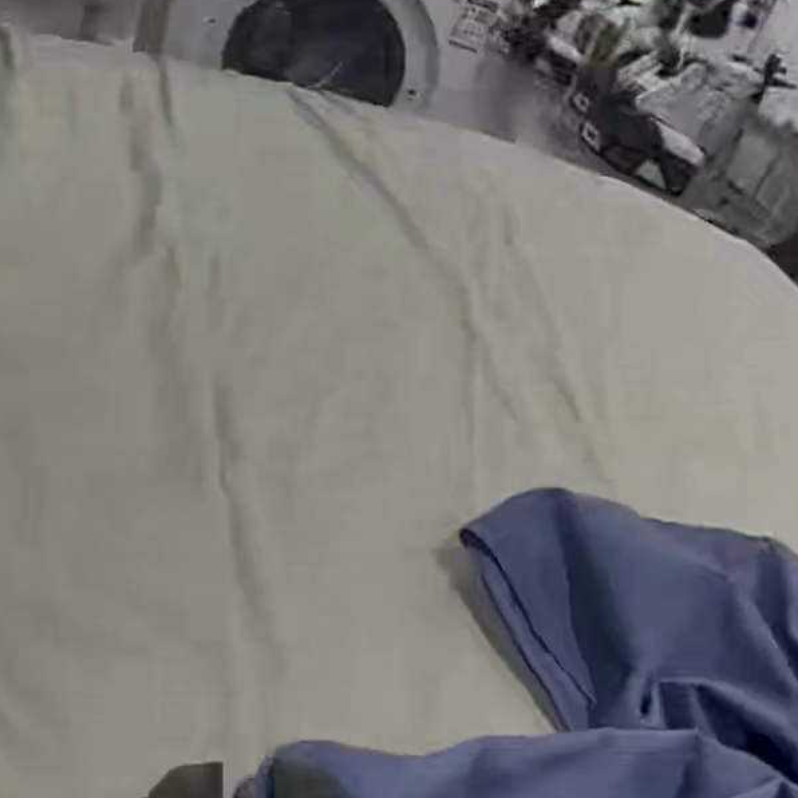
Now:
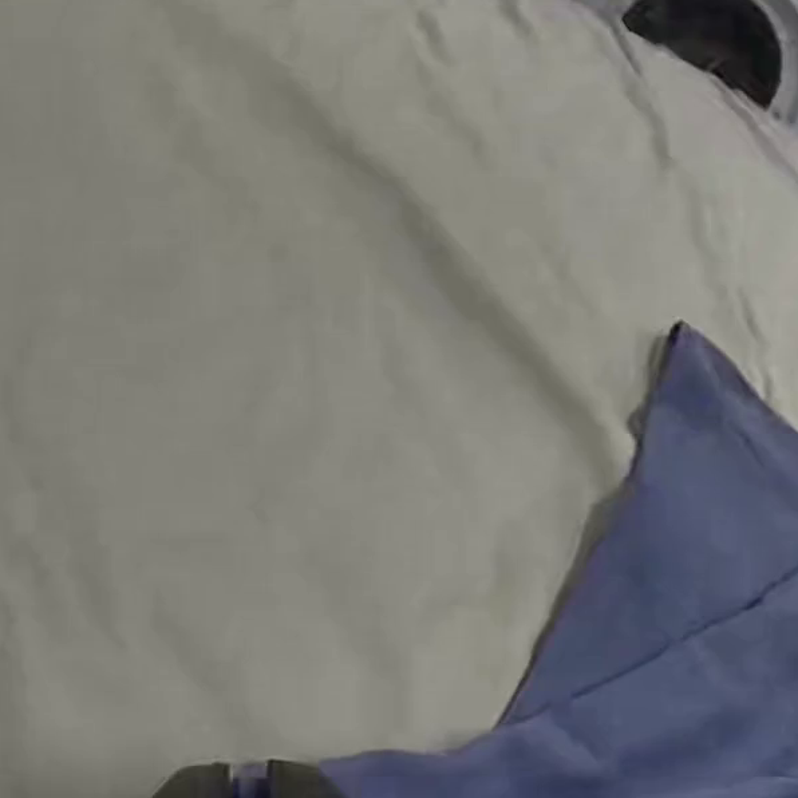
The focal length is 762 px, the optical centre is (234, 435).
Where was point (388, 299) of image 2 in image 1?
out of view
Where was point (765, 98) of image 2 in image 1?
[397, 80]
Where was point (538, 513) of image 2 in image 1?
out of view
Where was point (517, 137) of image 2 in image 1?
out of view
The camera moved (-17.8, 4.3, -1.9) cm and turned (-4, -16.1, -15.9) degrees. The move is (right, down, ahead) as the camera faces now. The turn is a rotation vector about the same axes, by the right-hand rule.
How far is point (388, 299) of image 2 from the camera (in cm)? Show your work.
In image 1: out of view, so can't triangulate
Depth by eye ≈ 25.2 cm
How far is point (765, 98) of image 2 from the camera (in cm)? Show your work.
In image 1: (397, 80)
Lens distortion: too large to triangulate
Depth by eye ≈ 114.4 cm
